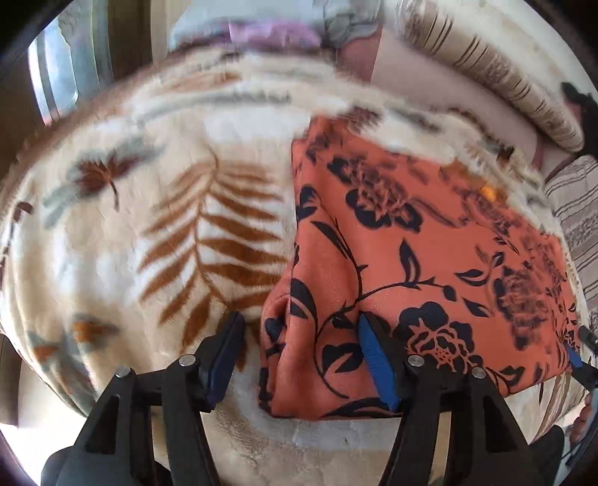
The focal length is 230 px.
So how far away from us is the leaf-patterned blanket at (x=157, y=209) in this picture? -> about 13.9 cm
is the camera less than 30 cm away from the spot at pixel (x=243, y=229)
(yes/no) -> yes
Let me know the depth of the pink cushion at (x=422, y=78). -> about 39.5 cm
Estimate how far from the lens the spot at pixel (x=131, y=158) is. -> about 16.5 cm
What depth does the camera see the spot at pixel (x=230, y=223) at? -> about 14.0 cm
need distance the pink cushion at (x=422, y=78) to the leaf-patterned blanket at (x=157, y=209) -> about 65.8 cm
